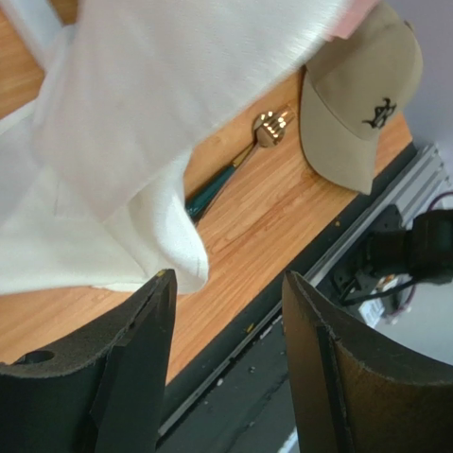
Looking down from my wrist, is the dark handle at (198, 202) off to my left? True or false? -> true
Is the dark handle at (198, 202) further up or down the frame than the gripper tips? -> up
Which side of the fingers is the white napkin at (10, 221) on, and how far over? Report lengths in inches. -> left by 7 in
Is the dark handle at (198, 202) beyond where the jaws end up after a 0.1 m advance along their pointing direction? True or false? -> true
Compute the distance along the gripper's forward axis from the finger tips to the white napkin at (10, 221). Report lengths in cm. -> about 13 cm
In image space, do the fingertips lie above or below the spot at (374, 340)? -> above
